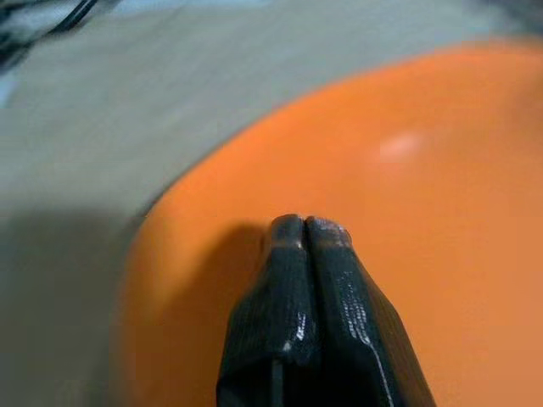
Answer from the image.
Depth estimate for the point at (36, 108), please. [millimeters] It's about 217 millimeters away.
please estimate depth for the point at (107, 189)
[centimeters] About 16.4 centimeters from the camera.
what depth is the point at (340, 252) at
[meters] The depth is 0.072 meters.
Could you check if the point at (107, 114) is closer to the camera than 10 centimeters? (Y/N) N.
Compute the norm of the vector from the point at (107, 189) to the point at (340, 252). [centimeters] approx 13.2 centimeters
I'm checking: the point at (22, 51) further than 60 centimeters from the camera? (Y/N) N.
